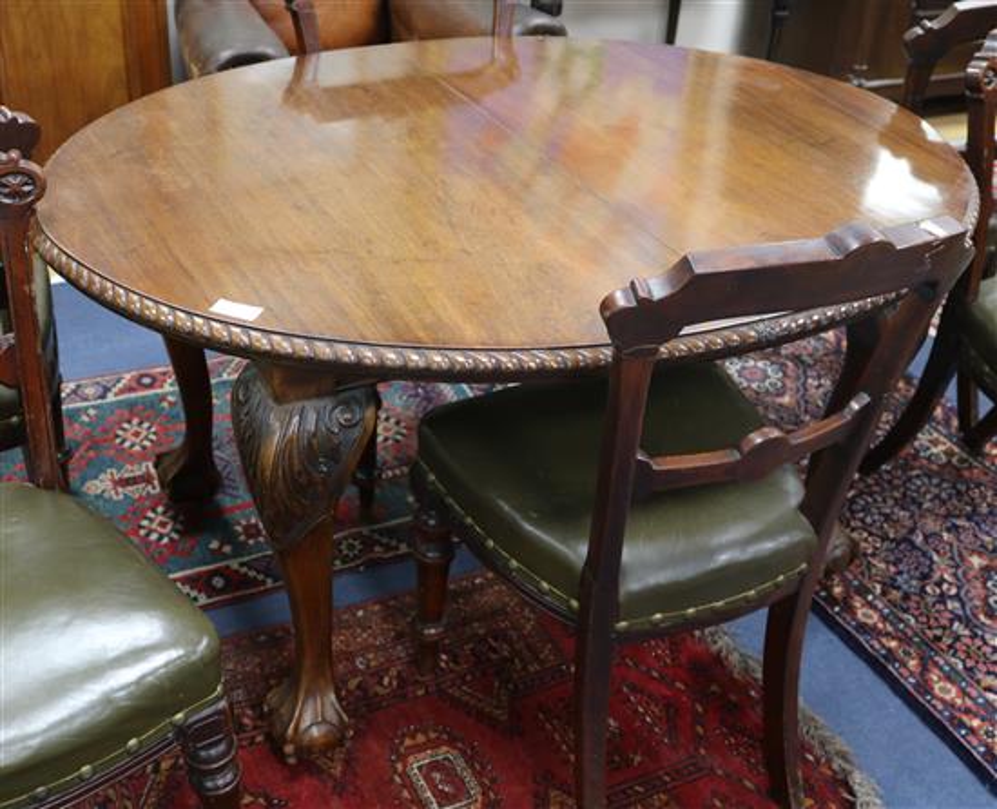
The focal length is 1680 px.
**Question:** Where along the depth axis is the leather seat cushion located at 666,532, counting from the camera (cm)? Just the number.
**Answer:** 211.4

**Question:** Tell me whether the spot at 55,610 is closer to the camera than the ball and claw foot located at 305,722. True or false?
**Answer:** true

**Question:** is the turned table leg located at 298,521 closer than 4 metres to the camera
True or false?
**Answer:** true

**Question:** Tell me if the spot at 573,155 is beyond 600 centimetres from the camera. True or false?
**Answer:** false

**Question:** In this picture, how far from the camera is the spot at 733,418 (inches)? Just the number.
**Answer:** 91.1

